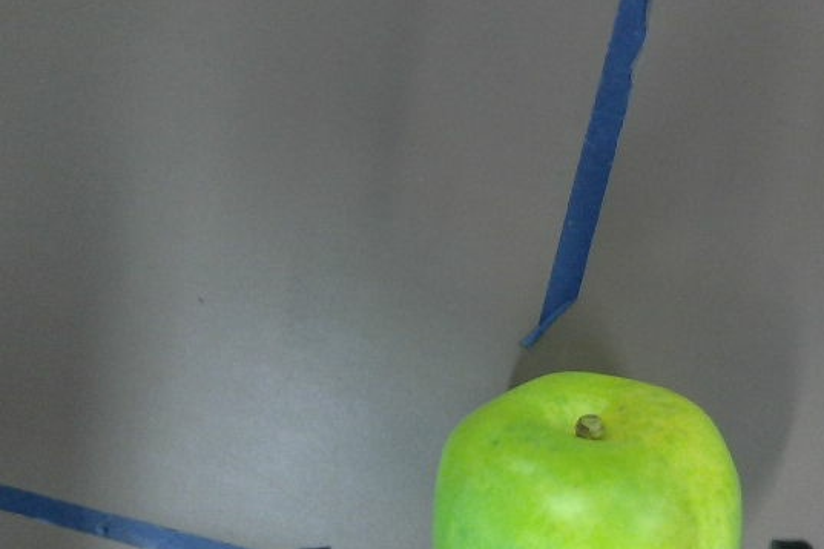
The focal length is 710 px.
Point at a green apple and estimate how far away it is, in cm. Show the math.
Location: (588, 532)
Edges: (435, 522), (740, 522)
Size in pixels = 740 - 435 = 305 px
Actual size: about 7.5 cm
Distance from the camera = focal length * actual size / size in pixels = 710 * 7.5 / 305 = 17.5 cm
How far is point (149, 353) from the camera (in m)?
0.24
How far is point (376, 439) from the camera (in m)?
0.24
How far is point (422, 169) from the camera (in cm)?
22.1
